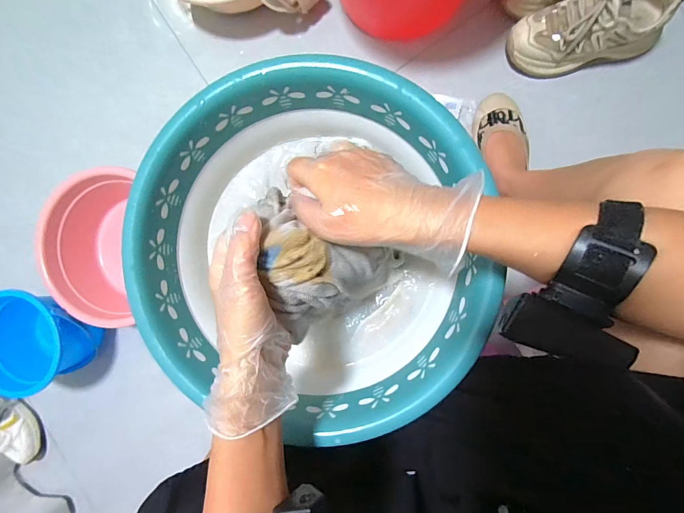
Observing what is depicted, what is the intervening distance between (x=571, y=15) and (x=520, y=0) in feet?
0.305

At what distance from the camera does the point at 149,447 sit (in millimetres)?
892

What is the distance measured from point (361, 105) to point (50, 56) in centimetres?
94.2

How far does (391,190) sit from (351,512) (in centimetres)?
34.0

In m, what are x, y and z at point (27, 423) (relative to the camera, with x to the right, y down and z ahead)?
(-0.759, 0.402, 0.783)

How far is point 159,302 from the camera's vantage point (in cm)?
36.6

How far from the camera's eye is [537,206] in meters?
0.222

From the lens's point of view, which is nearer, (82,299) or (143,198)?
(143,198)

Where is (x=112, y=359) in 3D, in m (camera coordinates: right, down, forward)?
(-0.573, 0.258, 0.822)

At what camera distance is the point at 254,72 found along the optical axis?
1.071ft

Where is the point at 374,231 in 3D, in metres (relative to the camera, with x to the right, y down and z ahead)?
(0.023, -0.018, 0.252)

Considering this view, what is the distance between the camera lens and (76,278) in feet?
2.330

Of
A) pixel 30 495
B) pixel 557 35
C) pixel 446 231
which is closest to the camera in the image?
pixel 446 231

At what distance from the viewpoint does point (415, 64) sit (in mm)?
732

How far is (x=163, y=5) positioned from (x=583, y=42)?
0.843m

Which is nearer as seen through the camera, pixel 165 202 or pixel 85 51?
pixel 165 202

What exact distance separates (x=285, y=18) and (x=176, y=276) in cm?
62.7

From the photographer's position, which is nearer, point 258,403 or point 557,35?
point 258,403

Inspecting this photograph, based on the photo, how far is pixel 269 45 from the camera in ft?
2.409

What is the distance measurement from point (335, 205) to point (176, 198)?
225 millimetres

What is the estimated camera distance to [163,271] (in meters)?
0.380

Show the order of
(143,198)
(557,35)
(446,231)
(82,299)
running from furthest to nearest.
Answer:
(82,299)
(557,35)
(143,198)
(446,231)

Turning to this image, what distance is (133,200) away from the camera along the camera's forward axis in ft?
1.132
